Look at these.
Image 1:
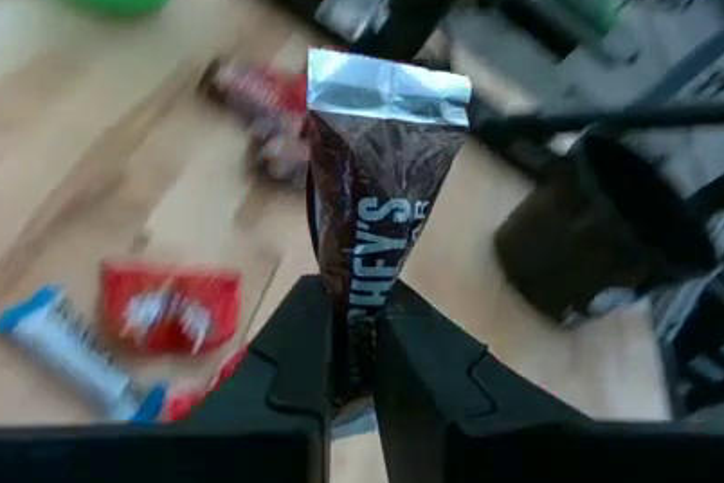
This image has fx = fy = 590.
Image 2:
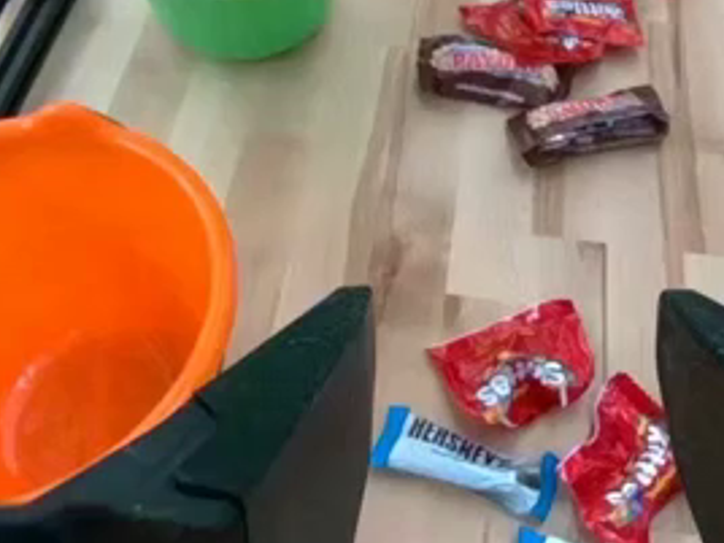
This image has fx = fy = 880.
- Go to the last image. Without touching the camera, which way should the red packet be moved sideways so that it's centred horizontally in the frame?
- left
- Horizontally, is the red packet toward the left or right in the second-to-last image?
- left
